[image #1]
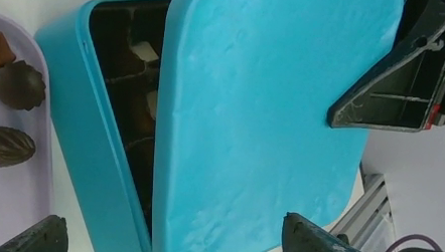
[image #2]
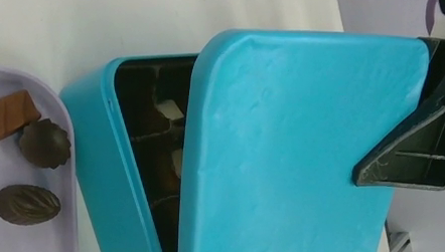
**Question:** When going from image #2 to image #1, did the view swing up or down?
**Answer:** Down

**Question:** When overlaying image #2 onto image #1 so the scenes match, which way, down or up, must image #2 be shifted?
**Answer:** Up

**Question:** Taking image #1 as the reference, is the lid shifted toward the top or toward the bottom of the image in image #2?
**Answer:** Toward the bottom

